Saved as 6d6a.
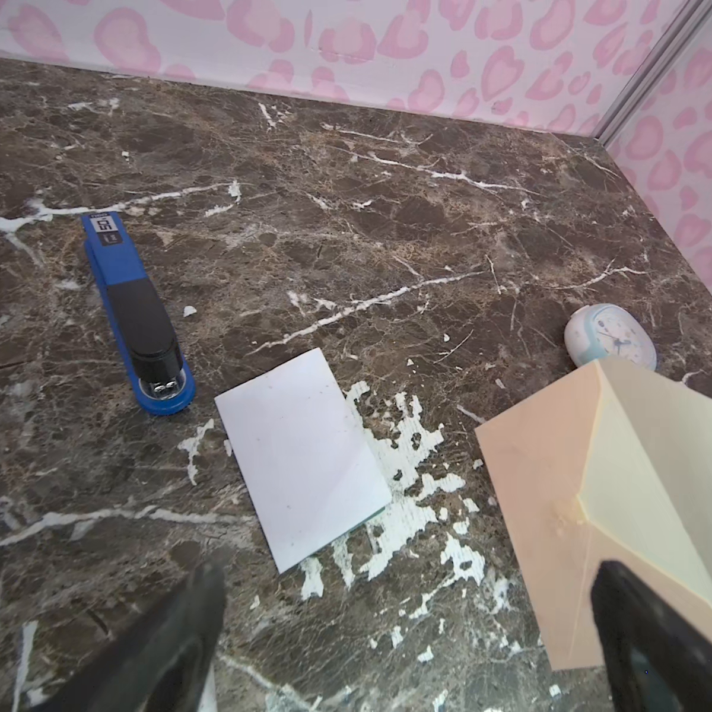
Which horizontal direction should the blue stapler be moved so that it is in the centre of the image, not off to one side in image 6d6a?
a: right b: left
a
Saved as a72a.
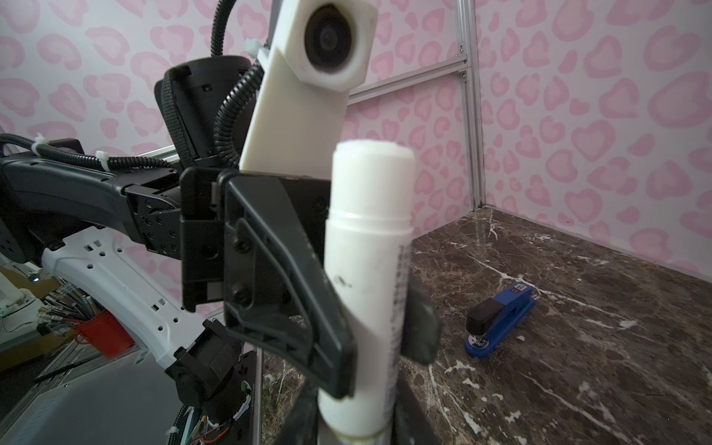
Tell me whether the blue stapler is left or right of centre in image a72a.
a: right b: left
a
